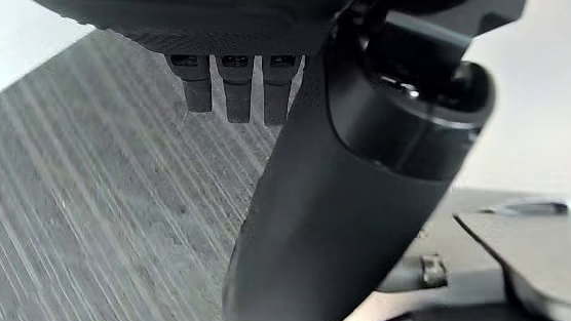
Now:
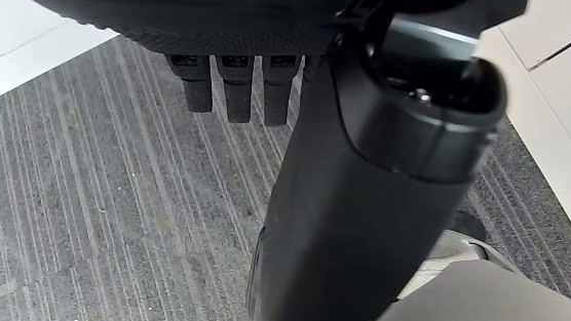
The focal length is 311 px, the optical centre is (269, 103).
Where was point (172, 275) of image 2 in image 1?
[121, 287]
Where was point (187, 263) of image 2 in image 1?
[134, 271]
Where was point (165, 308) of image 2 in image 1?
[122, 319]
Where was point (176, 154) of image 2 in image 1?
[103, 175]
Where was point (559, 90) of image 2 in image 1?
hidden
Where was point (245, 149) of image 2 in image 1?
[170, 155]
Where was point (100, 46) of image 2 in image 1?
[4, 90]
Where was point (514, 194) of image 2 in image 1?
hidden
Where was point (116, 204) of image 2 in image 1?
[51, 237]
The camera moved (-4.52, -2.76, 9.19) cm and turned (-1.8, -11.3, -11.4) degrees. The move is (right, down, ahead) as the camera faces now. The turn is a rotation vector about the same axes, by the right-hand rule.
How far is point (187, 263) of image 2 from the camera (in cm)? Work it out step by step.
Match in image 1: (134, 271)
Lens distortion: small
Without the rotation = (134, 271) rotated by (1.8, 11.3, 11.4) degrees = (177, 226)
Shift in y = 226 − 263 = -37 px
Pixels from centre = 226 − 103 = 123 px
Depth = (focal length × move down − pixels from centre × move ahead) ÷ shift = (311 × (-2.76) − 123 × 9.19) ÷ (-37) = (-858.36 − 1130.37) ÷ (-37) = -1988.73 ÷ (-37) = 53.7 cm
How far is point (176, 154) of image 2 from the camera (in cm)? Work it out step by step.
Match in image 1: (103, 175)
Lens distortion: small
Without the rotation = (103, 175) rotated by (1.8, 11.3, 11.4) degrees = (167, 134)
Shift in y = 134 − 154 = -20 px
Pixels from centre = 134 − 103 = 31 px
Depth = (focal length × move down − pixels from centre × move ahead) ÷ shift = (311 × (-2.76) − 31 × 9.19) ÷ (-20) = (-858.36 − 284.89) ÷ (-20) = -1143.25 ÷ (-20) = 57.2 cm
